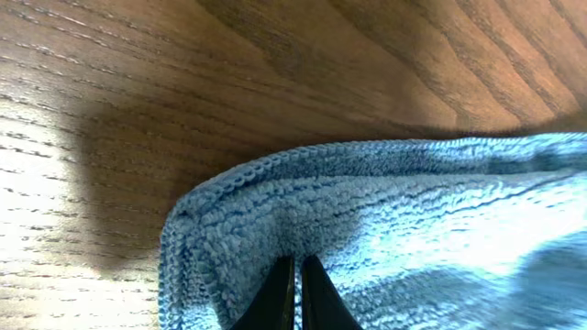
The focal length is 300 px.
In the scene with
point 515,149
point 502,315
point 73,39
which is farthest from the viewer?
point 502,315

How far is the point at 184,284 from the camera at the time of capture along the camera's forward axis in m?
0.08

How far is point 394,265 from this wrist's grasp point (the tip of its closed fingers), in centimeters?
4.1

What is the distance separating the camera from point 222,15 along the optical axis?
2.78 inches

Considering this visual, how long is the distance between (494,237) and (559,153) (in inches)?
2.03

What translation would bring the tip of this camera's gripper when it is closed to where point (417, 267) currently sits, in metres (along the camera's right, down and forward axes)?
(0.049, 0.006, 0.021)

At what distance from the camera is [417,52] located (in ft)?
0.32

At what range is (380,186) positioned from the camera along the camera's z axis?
3.68 inches

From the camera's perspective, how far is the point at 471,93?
114mm

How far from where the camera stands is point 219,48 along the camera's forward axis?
73 millimetres

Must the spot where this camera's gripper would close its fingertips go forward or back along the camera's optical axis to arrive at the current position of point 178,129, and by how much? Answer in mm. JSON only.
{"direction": "back", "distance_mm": 20}

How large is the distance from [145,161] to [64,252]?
0.03 metres

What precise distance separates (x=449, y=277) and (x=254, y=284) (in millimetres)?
88

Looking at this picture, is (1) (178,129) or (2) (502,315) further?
(2) (502,315)

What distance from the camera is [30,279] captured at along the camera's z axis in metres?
0.07

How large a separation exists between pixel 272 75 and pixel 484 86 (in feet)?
0.29

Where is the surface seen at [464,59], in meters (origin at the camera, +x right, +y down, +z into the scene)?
(0.061, -0.038, 0.106)

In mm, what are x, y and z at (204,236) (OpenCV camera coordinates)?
(-24, 18, 77)

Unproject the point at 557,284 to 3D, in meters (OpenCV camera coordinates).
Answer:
(0.137, 0.062, 0.155)

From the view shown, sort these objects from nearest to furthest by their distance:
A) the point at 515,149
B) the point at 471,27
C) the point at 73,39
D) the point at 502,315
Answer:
1. the point at 73,39
2. the point at 471,27
3. the point at 515,149
4. the point at 502,315

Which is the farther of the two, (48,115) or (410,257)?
(410,257)

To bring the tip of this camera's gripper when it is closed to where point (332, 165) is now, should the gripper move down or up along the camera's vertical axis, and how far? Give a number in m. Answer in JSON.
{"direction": "up", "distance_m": 0.034}

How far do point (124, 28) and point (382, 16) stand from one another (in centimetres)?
6.9

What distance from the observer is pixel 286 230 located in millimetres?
87

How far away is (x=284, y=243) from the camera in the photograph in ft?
0.29

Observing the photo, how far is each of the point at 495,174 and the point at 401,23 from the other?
0.243ft

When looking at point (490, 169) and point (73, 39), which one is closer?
point (73, 39)
